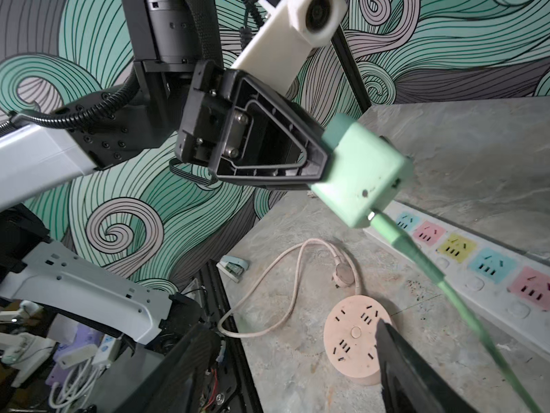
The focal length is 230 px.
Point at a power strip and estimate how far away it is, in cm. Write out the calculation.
Position in the image: (540, 304)
Endpoints: (486, 318), (527, 257)
Apparent span = √((527 - 486)² + (318 - 257)²) = 73 px
Actual span ≈ 8.1 cm
Distance = focal length · actual span / apparent span = 230 · 8.1 / 73 = 25.5 cm
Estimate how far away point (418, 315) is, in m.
0.318
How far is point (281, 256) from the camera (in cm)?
54.8
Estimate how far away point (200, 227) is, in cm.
71.0
